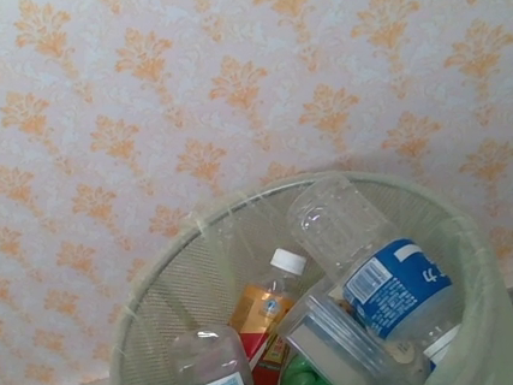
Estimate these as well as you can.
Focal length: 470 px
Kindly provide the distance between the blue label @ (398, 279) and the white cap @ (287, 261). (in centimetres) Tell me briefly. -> 12.7 centimetres or so.
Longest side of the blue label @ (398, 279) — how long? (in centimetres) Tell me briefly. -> Around 6.2 centimetres, longest side.
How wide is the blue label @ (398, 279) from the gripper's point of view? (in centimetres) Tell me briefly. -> Looks like 4.3 centimetres.
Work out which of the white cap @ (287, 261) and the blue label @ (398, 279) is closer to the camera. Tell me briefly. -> The blue label is the nearer one.
